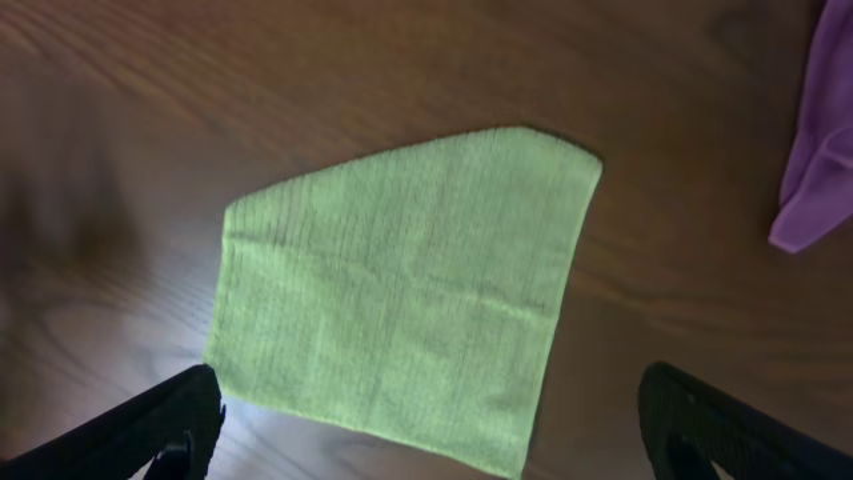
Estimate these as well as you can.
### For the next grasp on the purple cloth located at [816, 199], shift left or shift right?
right

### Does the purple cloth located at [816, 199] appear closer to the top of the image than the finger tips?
yes

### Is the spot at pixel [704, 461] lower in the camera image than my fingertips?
yes

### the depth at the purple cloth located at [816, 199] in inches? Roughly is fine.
14

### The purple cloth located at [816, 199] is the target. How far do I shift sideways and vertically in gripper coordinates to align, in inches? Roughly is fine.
right by 13, down by 2

